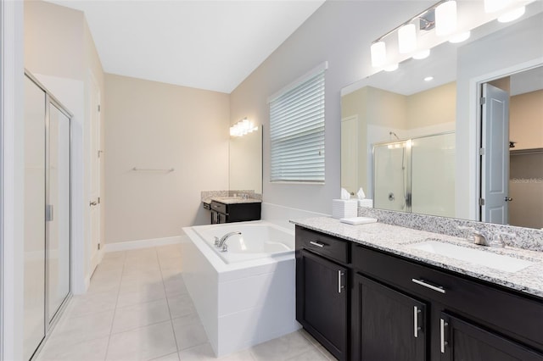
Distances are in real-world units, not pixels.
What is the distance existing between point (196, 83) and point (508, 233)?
4258 millimetres

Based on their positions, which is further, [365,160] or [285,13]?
[285,13]

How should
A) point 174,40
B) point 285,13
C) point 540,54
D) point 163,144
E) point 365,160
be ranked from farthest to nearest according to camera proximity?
point 163,144
point 174,40
point 285,13
point 365,160
point 540,54

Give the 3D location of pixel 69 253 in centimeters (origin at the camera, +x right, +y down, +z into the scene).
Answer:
(-190, 69, 233)

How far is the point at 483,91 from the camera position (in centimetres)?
128

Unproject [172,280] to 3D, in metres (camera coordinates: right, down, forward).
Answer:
(-1.10, 1.11, 2.76)

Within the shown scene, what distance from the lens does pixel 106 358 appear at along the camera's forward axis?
1.56m

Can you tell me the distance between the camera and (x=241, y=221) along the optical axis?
3363 mm

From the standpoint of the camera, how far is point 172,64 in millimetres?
3488

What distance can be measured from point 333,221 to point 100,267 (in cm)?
304

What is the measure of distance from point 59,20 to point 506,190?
3714 mm

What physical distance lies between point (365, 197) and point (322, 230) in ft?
1.97

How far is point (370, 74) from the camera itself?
1.88 metres

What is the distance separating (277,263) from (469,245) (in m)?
1.12

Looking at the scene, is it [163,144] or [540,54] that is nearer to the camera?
[540,54]

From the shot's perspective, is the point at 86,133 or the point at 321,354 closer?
the point at 321,354

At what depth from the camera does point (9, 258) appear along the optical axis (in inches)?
27.2

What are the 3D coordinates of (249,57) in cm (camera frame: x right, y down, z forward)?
(-29, -163, 326)

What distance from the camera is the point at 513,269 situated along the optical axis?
100cm

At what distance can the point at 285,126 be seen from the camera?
9.70 ft

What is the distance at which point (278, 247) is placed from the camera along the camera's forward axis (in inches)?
106

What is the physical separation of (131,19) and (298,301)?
3.07m

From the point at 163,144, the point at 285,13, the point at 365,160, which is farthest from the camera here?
the point at 163,144
